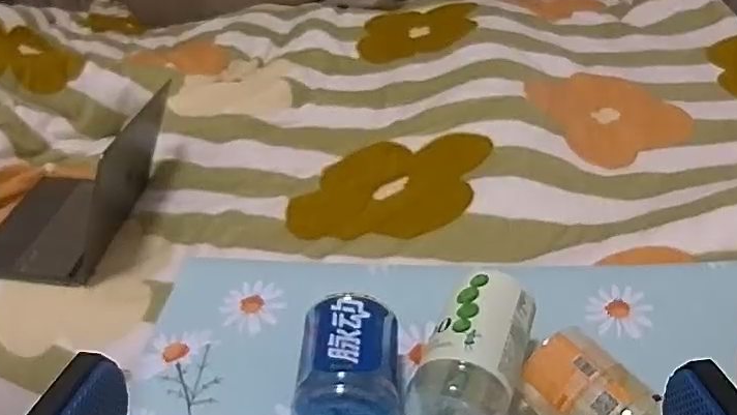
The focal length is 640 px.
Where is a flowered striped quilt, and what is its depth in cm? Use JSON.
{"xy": [403, 123], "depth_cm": 106.0}
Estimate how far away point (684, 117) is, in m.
1.022
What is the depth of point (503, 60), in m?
1.152
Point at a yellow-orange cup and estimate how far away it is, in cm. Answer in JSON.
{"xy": [590, 406], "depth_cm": 33.8}
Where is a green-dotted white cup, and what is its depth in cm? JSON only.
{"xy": [469, 378], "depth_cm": 36.4}
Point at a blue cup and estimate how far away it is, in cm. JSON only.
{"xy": [349, 386], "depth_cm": 35.6}
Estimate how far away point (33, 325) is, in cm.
72.2
